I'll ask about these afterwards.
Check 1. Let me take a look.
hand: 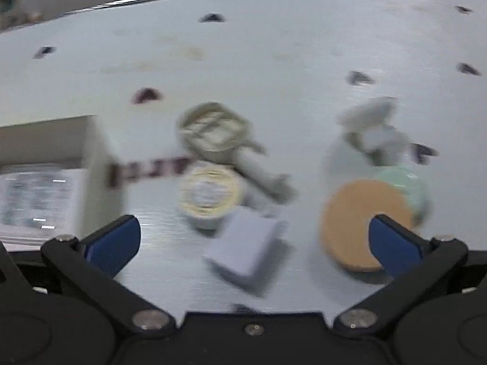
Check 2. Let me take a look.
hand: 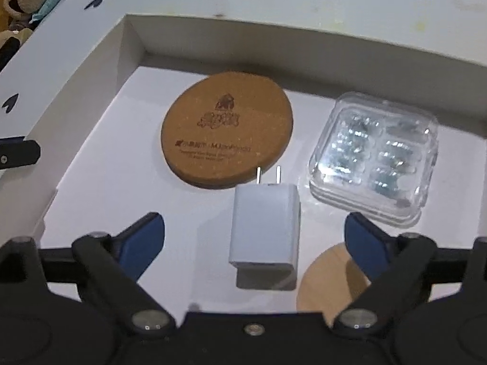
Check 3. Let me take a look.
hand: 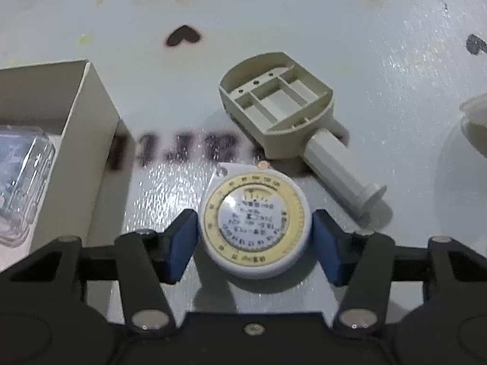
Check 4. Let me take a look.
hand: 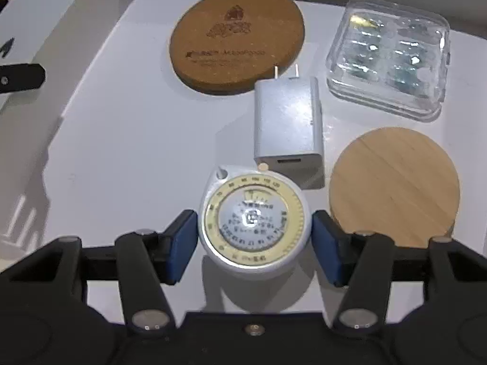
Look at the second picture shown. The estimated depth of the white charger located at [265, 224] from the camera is 18.7 centimeters.
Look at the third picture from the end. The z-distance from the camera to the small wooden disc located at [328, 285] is 16.6 centimeters.
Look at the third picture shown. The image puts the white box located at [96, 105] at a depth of 18.1 centimeters.
